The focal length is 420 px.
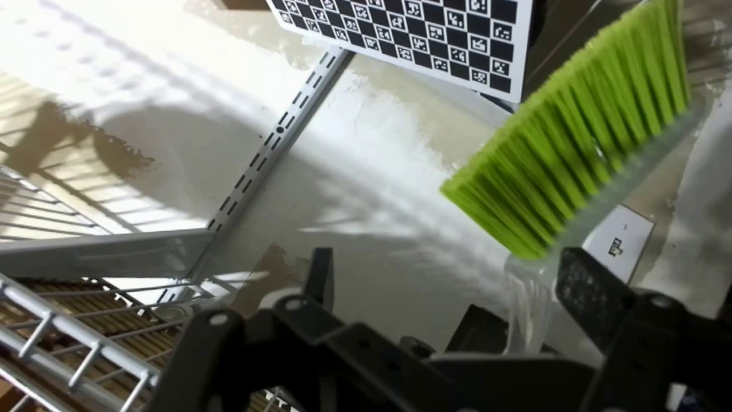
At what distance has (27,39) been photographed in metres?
0.552

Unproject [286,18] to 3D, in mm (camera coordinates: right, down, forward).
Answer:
(-95, -221, 485)

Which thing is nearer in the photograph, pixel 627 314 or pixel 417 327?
pixel 627 314

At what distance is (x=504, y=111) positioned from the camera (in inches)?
20.68

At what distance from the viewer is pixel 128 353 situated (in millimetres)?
187

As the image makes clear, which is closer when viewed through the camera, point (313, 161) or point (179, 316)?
point (179, 316)

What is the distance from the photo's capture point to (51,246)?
0.858ft

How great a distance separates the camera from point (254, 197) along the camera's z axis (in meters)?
0.534

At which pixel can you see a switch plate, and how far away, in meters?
(617, 242), 0.525 meters

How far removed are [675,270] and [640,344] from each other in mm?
541

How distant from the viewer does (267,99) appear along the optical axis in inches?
21.64

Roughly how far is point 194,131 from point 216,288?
20.3cm

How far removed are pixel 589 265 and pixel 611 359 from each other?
5.9 cm

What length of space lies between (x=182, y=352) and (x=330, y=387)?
34 millimetres

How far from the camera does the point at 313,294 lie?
0.402 feet

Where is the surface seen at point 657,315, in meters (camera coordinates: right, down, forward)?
(0.074, 0.027, 0.108)

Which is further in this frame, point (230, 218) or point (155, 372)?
point (230, 218)

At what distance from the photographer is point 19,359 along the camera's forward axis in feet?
0.591
